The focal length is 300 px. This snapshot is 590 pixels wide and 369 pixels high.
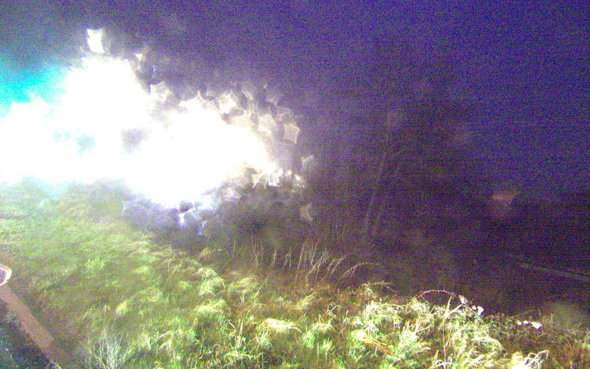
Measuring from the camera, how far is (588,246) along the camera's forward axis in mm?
61803

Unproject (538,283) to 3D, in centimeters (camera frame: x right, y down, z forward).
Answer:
(1844, 661, 2306)

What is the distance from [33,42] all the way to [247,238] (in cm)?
2496

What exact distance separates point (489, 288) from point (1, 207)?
84.3 ft

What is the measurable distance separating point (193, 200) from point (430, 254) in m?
22.4

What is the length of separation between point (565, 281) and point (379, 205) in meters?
14.6

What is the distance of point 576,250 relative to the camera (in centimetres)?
6010

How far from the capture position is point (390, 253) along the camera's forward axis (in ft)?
83.6

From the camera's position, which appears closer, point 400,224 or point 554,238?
point 400,224

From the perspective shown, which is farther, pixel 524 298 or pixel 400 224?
pixel 400 224

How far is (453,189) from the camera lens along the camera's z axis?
3544 centimetres

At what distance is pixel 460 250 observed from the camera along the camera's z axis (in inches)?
1463

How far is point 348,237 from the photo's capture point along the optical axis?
27505 millimetres

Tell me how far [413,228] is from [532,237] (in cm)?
5331

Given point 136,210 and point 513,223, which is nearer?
point 136,210

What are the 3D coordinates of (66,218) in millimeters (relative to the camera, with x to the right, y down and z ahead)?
(-5289, 567, 6989)

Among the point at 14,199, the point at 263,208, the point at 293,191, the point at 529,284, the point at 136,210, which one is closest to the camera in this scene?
the point at 14,199

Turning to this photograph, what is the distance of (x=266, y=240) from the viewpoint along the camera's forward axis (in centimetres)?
2591

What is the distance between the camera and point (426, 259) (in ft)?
83.2

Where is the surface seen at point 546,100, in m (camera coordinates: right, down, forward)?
(1.08, -0.38, 1.30)

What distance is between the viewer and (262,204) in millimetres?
34662

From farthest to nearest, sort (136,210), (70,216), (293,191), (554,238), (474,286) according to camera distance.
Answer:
(554,238), (293,191), (474,286), (136,210), (70,216)

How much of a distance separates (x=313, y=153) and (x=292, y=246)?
56026 millimetres
